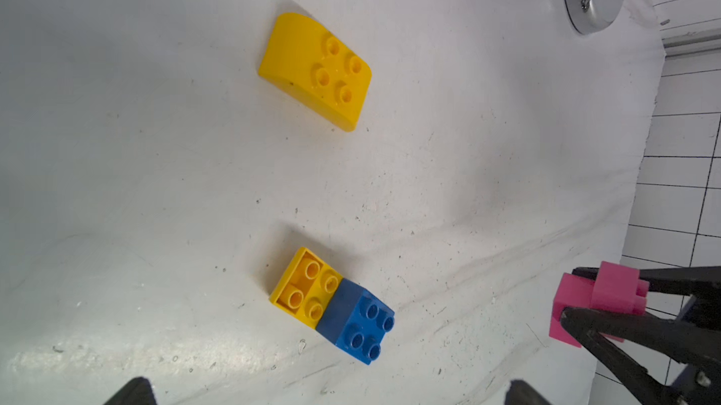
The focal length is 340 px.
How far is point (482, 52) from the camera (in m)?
0.28
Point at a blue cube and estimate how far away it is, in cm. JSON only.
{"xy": [356, 321], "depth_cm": 18.5}
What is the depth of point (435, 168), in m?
0.27
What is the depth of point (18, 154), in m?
0.12
